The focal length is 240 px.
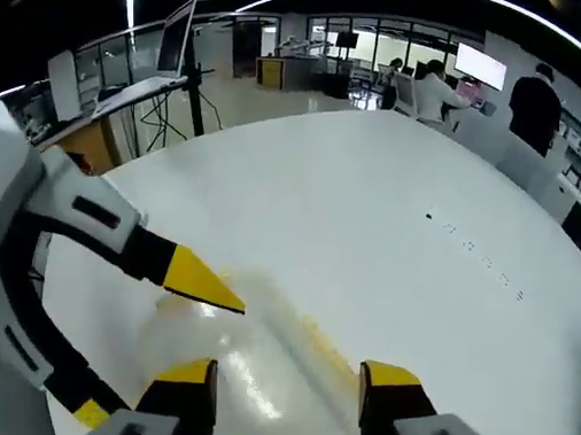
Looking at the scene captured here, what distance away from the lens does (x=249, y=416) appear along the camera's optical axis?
0.140 m

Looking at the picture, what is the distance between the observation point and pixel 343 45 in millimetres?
3249

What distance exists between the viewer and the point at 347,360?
18.1 centimetres

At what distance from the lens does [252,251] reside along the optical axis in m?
0.273

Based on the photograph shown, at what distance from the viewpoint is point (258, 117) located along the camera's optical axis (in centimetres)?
266.6

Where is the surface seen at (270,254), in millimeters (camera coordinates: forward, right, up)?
(272, -23, -42)

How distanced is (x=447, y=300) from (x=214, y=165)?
429 millimetres

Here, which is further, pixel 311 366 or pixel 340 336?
pixel 340 336

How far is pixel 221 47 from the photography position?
4392 mm

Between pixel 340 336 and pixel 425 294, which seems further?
pixel 425 294

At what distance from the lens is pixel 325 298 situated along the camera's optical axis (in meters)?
0.230

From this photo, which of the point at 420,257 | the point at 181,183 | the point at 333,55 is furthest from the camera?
the point at 333,55

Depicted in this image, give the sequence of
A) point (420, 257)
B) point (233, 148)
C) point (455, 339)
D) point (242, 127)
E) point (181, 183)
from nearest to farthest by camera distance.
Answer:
point (455, 339), point (420, 257), point (181, 183), point (233, 148), point (242, 127)

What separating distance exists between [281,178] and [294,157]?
0.086 metres

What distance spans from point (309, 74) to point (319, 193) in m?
4.564

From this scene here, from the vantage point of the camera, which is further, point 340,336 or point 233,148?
point 233,148

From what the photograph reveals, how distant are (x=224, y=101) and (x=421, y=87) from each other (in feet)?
9.324

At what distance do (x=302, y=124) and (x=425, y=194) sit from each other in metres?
0.380

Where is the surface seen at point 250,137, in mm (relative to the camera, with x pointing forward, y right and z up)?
(538, -91, 190)

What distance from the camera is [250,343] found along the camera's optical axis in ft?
0.624

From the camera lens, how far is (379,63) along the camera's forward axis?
12.838ft

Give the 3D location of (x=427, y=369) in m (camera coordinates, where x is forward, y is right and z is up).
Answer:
(0.169, 0.135, -0.141)

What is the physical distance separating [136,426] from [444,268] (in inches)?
13.43
